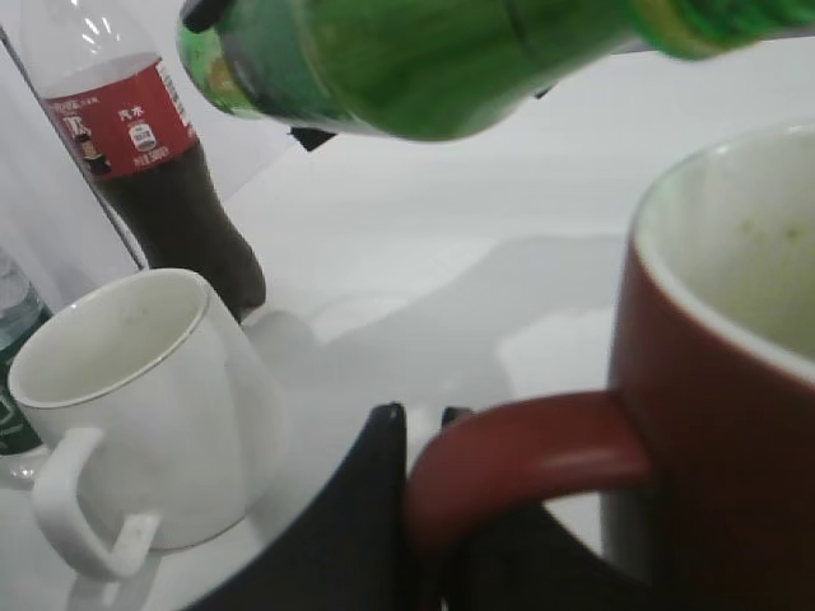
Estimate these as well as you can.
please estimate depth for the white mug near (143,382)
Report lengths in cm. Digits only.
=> 23
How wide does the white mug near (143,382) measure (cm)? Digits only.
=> 9
